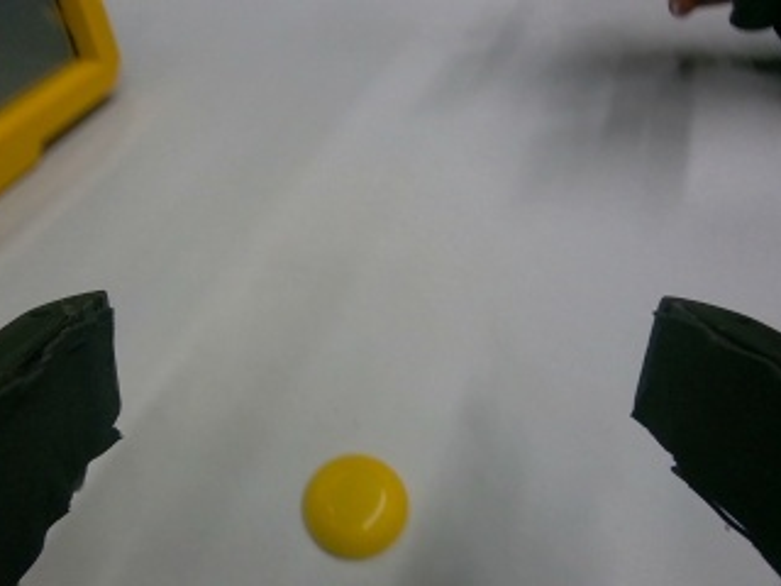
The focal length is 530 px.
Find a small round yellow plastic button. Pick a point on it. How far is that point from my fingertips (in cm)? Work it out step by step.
Where the fingertips would meet: pixel (372, 328), depth ≈ 11.4 cm
Small round yellow plastic button: pixel (355, 504), depth ≈ 14.7 cm
Forward = object depth - fingertip depth = 14.7 - 11.4 = 3.3 cm
Right of the fingertips ≈ -0.2 cm
Down from the fingertips ≈ 5.1 cm
Distance = √(forward² + right² + down²) = √(3.3² + (-0.2)² + 5.1²) = 6.1 cm
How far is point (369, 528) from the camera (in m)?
0.143
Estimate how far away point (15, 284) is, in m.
0.212
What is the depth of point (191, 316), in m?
0.199
